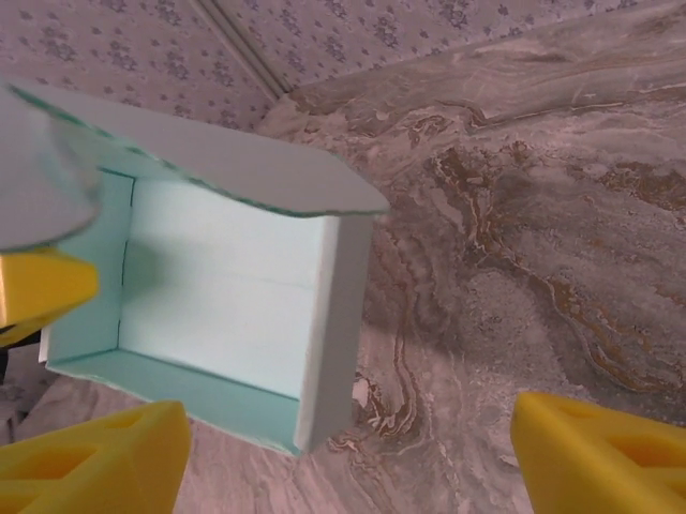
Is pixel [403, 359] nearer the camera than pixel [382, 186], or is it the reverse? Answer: Pixel [403, 359], by the look of it.
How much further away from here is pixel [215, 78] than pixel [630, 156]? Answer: By about 0.483 m.
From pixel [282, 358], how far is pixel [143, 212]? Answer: Just about 0.117 m.
